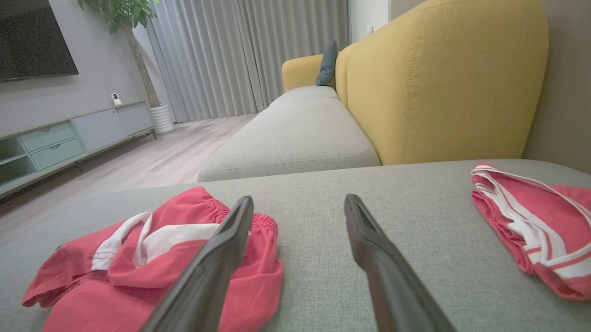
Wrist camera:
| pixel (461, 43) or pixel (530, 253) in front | pixel (530, 253) |
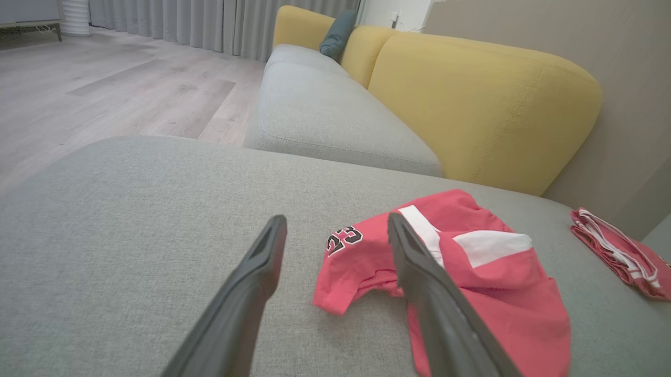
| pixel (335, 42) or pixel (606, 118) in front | pixel (606, 118) |
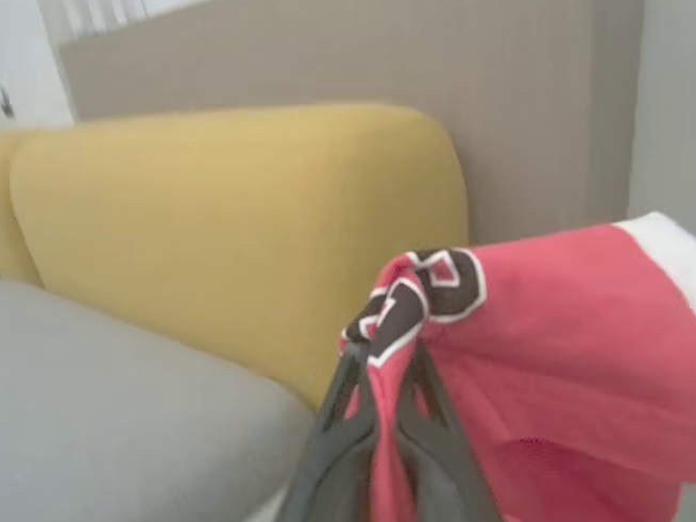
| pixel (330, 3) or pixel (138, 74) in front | pixel (330, 3) |
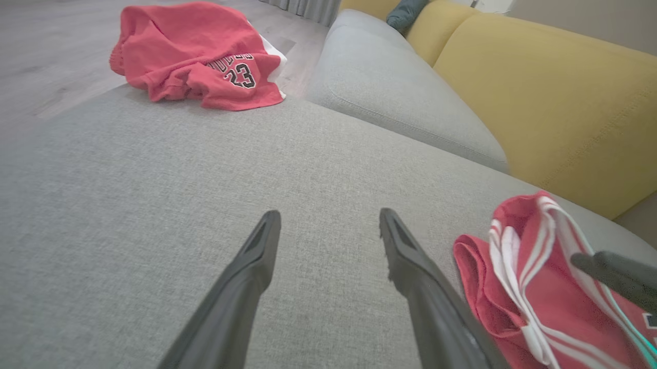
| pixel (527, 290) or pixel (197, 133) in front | pixel (527, 290) |
